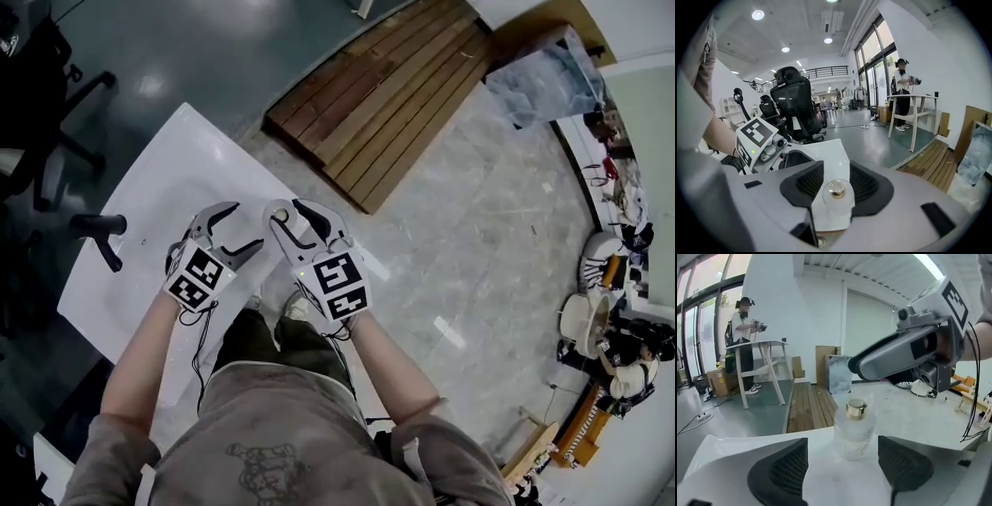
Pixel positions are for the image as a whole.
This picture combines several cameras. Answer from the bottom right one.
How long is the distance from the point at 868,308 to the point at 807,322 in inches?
67.67

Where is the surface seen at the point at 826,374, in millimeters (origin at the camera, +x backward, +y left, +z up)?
(-2230, 185, 119)

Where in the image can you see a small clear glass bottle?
[853,429]

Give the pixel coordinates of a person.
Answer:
(745, 332)

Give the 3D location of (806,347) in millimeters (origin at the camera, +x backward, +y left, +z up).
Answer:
(-2199, 633, 732)

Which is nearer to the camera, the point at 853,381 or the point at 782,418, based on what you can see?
the point at 782,418

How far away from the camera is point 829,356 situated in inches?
75.90

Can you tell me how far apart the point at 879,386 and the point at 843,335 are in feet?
5.546

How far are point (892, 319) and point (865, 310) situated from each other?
3.483 ft

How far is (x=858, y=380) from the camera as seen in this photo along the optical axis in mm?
2837

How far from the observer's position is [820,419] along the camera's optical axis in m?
1.086

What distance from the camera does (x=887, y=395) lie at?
6.950 ft

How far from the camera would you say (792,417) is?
1.060m

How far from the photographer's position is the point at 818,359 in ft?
7.672

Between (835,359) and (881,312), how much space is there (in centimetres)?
223.7

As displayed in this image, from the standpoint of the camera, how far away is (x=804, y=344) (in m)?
2.165

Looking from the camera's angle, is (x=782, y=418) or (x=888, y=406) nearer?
(x=782, y=418)

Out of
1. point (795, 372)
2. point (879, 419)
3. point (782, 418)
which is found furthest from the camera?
point (795, 372)

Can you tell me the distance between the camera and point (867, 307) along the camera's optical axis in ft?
7.900
